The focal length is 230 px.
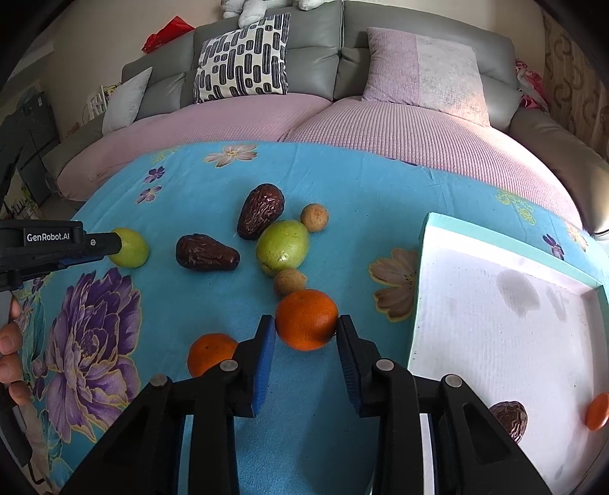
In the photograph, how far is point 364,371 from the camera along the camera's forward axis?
0.244 ft

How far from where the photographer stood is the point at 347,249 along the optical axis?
0.635ft

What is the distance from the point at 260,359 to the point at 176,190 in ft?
0.918

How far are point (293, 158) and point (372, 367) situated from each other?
287mm

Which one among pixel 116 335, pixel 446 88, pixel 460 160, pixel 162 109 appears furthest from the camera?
pixel 162 109

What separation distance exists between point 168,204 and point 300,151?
0.643 feet

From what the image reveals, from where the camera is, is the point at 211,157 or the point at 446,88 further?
the point at 446,88

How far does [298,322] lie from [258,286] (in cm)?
6.9

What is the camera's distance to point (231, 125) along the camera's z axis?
45.7cm

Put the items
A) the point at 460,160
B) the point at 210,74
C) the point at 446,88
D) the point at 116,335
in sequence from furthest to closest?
the point at 210,74, the point at 446,88, the point at 460,160, the point at 116,335

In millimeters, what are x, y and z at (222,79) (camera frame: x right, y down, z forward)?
(-289, -656, 609)

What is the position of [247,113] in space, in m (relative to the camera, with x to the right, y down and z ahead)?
(-0.145, -0.386, 0.505)

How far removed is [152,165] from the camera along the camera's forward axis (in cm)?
33.6

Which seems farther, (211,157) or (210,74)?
(210,74)

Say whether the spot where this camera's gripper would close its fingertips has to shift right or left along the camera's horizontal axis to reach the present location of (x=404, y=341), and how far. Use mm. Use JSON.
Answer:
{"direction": "right", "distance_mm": 66}

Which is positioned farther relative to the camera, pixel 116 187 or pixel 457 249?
pixel 116 187

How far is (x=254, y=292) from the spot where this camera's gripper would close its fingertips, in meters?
0.059

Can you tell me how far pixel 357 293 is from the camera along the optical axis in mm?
167

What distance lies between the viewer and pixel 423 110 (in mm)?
450

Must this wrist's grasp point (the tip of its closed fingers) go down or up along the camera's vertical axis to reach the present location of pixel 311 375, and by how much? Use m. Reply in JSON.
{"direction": "down", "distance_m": 0.032}

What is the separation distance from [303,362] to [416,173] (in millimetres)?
267

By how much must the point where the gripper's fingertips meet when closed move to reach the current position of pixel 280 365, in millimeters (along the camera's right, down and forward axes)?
(-15, 28, 5)

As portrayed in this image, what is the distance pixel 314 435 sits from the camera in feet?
0.346

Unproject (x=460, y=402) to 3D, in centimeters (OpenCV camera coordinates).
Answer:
(5.0, 4.5, 5.2)

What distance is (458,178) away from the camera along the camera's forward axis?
0.857ft

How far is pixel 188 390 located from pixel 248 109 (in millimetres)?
662

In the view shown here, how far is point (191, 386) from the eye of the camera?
2.70 inches
